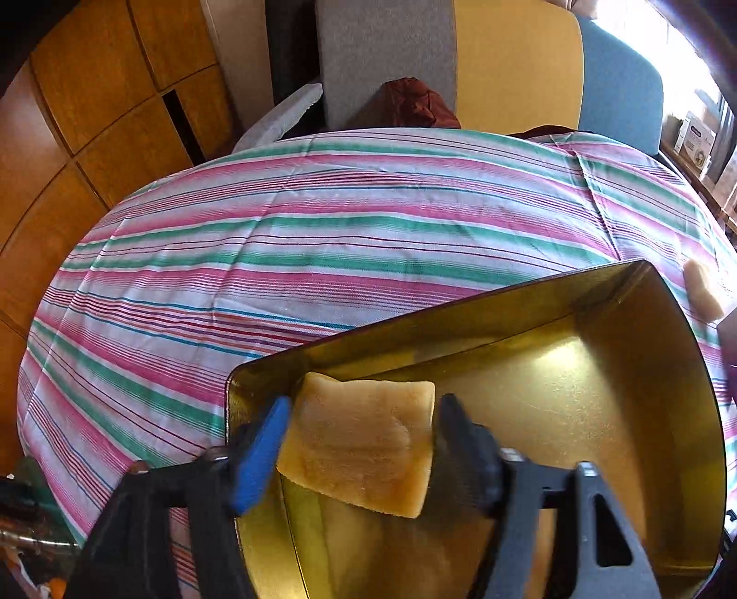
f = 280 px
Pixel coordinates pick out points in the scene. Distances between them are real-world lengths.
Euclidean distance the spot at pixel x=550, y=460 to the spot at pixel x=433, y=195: 22.9 centimeters
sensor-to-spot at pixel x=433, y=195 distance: 23.4 centimeters
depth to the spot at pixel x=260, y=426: 8.6 centimeters
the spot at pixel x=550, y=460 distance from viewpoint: 12.0 centimeters
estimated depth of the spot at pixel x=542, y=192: 22.6 centimeters
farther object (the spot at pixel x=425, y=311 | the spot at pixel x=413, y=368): The spot at pixel x=413, y=368
